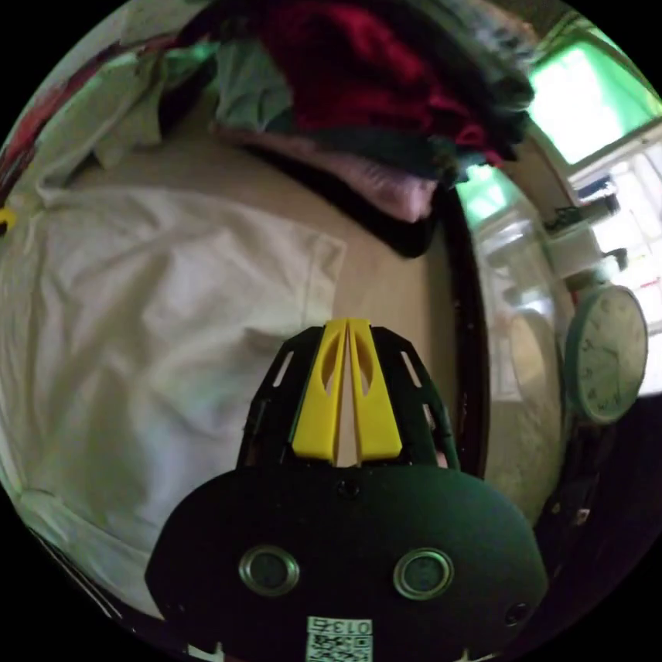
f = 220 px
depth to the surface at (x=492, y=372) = 8 inches.
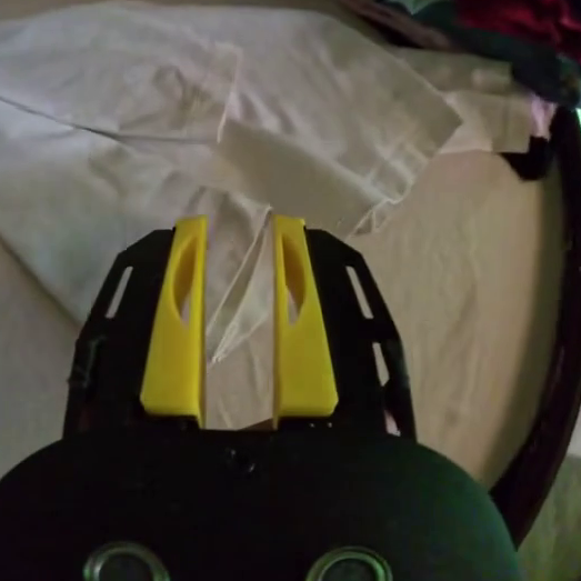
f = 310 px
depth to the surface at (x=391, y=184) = 9 inches.
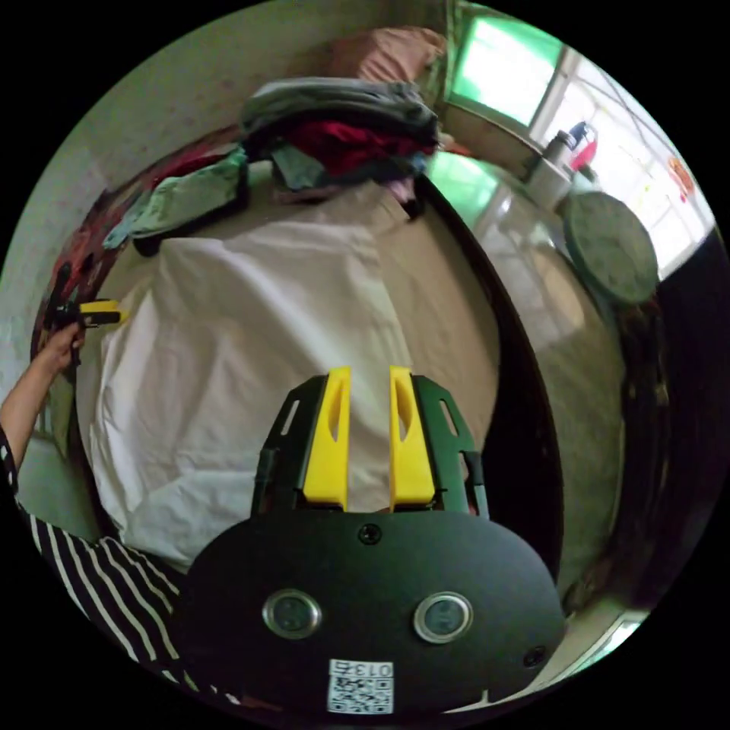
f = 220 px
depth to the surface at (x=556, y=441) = 9 inches.
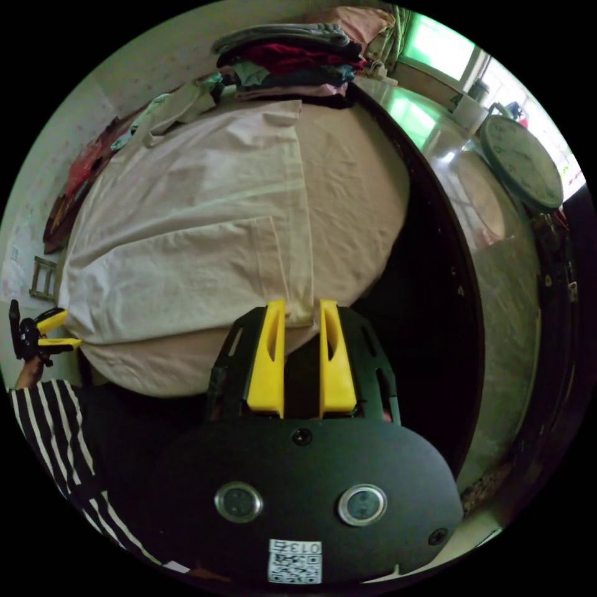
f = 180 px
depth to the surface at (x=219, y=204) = 8 inches.
